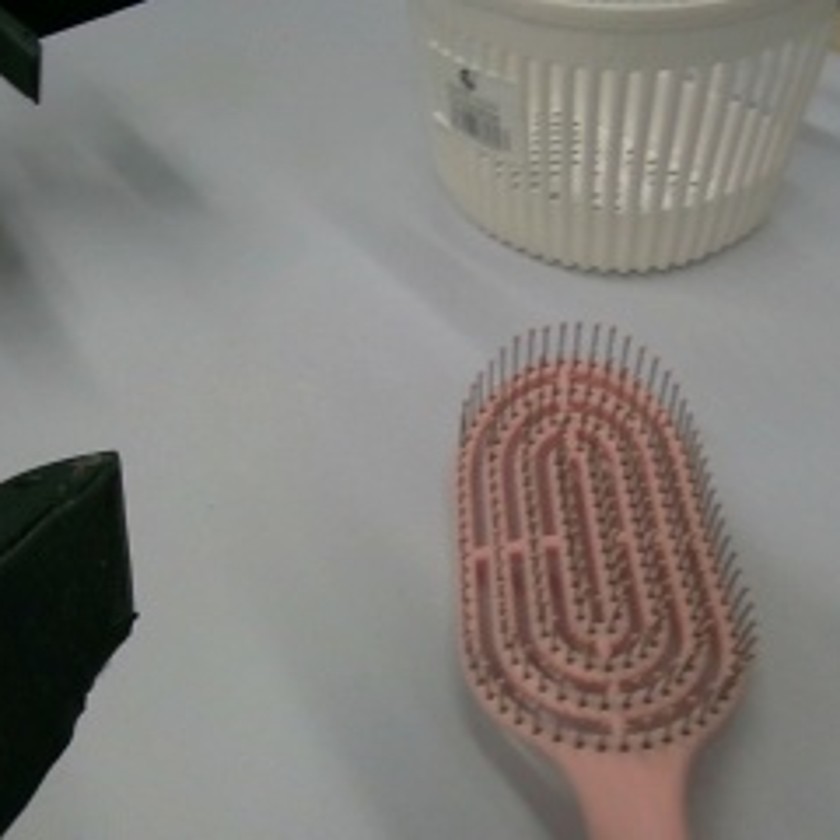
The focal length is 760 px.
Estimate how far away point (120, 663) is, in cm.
21.4
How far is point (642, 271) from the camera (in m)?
0.289
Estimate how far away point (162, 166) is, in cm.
38.6
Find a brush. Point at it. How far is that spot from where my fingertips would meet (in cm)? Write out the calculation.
Where the fingertips would meet: at (482, 464), depth ≈ 11.2 cm
Brush: at (600, 540), depth ≈ 20.6 cm
Ahead = object depth − fingertip depth = 20.6 − 11.2 = 9.4 cm
Right of the fingertips ≈ 3.9 cm
Down from the fingertips ≈ 2.6 cm
Straight-line distance = √(ahead² + right² + down²) = √(9.4² + 3.9² + 2.6²) = 10.5 cm
